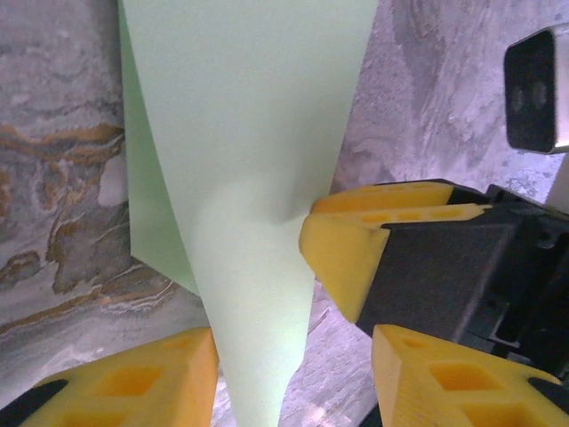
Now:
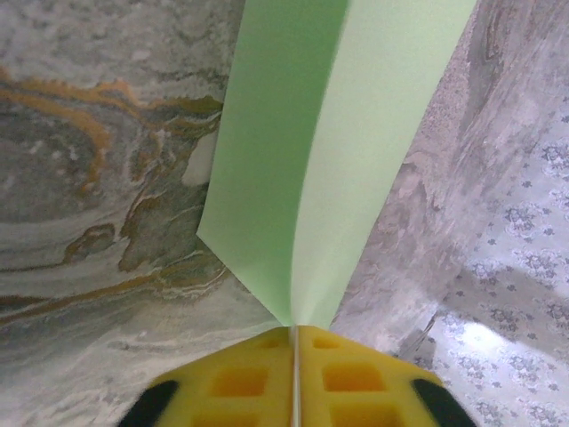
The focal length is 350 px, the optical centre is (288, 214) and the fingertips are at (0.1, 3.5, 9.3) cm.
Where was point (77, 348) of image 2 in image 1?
[30, 370]
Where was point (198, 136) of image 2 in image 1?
[104, 160]
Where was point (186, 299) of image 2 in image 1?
[138, 312]
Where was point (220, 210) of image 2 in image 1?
[146, 226]
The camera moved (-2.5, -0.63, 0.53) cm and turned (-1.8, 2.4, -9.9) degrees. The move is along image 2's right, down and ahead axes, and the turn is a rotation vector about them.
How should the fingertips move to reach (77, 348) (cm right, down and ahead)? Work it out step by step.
Same point in image 1: (30, 370)
Lens distortion: small
With the camera's turn undone = (30, 370) rotated by (1.8, -2.4, 9.9) degrees = (-13, 313)
Parallax in x = -13 - 77 = -90 px
Pixels from centre = -13 - 288 = -301 px
Depth = (focal length × move right - pixels from centre × move ahead) / parallax = (350 × (-2.5) - (-301) × 0.53) / (-90) = (-875 - (-159.53)) / (-90) = -715.47 / (-90) = 7.9 cm
Right of the camera = (x - centre x) × depth / focal length = (77 - 288) × 7.9 / 350 = -4.8 cm
Down from the camera = (y - centre y) × depth / focal length = (348 - 214) × 7.9 / 350 = 3.0 cm
From the fingertips = (right, down, depth) - fingertips = (-4.8, 3.0, 7.9) - (0.1, 3.5, 9.3) = (-4.9, -0.5, -1.4) cm
If I closed now, would that point be between the fingertips? maybe
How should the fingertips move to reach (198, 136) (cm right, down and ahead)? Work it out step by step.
Same point in image 1: (104, 160)
Lens distortion: small
With the camera's turn undone = (104, 160) rotated by (1.8, -2.4, 9.9) degrees = (97, 114)
Parallax in x = 97 - 198 = -101 px
Pixels from centre = 97 - 288 = -191 px
Depth = (focal length × move right - pixels from centre × move ahead) / parallax = (350 × (-2.5) - (-191) × 0.53) / (-101) = (-875 - (-101.23)) / (-101) = -773.77 / (-101) = 7.7 cm
Right of the camera = (x - centre x) × depth / focal length = (198 - 288) × 7.7 / 350 = -2.0 cm
Down from the camera = (y - centre y) × depth / focal length = (136 - 214) × 7.7 / 350 = -1.7 cm
From the fingertips = (right, down, depth) - fingertips = (-2.0, -1.7, 7.7) - (0.1, 3.5, 9.3) = (-2.1, -5.2, -1.6) cm
If I closed now, would that point be between the fingertips? no
